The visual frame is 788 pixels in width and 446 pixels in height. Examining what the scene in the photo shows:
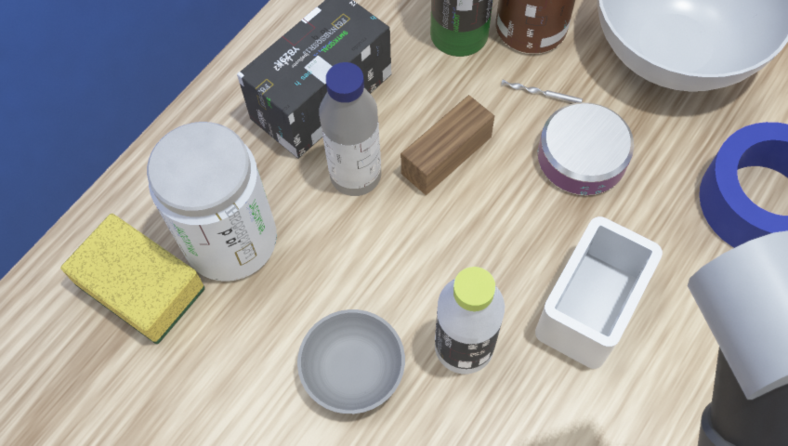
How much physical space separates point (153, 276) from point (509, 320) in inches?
12.18

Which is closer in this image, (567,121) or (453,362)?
(453,362)

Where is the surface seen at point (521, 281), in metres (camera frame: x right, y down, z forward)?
(0.114, 0.052, 0.788)

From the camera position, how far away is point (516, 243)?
2.636 feet

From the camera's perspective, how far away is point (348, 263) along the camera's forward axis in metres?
0.798

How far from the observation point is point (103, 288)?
2.457 ft

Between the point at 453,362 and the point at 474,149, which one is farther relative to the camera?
the point at 474,149

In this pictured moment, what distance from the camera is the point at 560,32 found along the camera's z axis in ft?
2.866

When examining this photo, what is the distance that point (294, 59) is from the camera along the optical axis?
0.803m

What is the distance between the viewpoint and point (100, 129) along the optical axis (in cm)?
109.4

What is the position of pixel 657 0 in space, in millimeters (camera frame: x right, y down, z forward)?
(272, -230, 911)

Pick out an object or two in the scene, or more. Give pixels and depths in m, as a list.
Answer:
- block [447,144]: 0.804 m
- sponge [134,278]: 0.752 m

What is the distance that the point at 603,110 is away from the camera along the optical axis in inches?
32.40

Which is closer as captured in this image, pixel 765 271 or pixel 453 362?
pixel 765 271

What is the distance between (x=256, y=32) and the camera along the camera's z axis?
91.3 cm

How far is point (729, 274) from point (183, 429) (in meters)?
0.482

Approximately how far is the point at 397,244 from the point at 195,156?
0.210 m

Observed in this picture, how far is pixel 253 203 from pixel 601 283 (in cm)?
31.4
